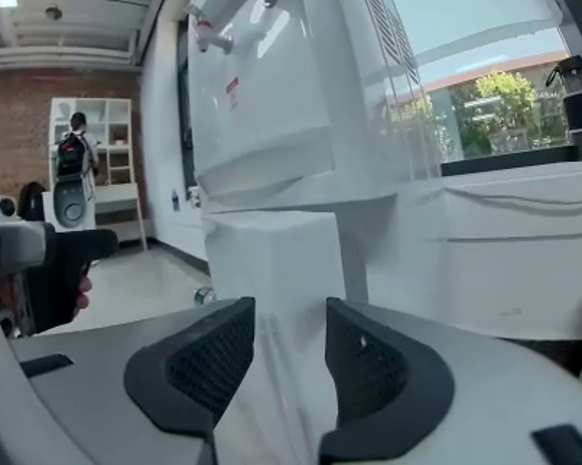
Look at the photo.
relative depth pixel (457, 49) wrt pixel (275, 172) (cm): 26
relative depth pixel (116, 224) wrt pixel (393, 81) (cm): 216
relative depth pixel (181, 189) wrt pixel (350, 129) (cm): 184
distance from camera to pixel (256, 67) (cm): 22
measured distance pixel (457, 49) to pixel (256, 67) (cm): 69
range pixel (275, 172) to pixel (116, 224) (cm): 307
est. distance pixel (181, 189) to pixel (393, 81) (cm): 216
